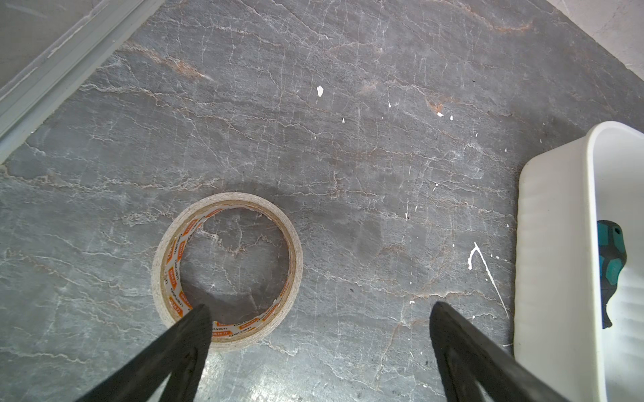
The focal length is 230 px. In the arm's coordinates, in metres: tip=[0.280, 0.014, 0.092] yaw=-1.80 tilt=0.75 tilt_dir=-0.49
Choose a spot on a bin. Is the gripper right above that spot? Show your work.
Bin: at (553, 244)
Spot straight below the gripper: (296, 294)
Gap right in the picture ≈ 0.211 m
Gap up in the picture ≈ 0.035 m
Picture right, in the arm's axes = (cos(yaw), sin(yaw)) = (cos(-1.80), sin(-1.80)) = (-0.227, -0.974)
Picture up, in the arm's axes = (-sin(yaw), cos(yaw)) = (0.974, -0.227)
Move = gap right · picture right + gap up · picture up = 0.211 · (-0.227, -0.974) + 0.035 · (0.974, -0.227) = (-0.014, -0.213) m
New position = tip + move = (0.280, 0.014) + (-0.014, -0.213) = (0.266, -0.199) m
Distance to move = √((-0.014)² + (-0.213)²) = 0.213 m
Lined up (within 0.02 m)? 0.213 ≥ 0.02, so no
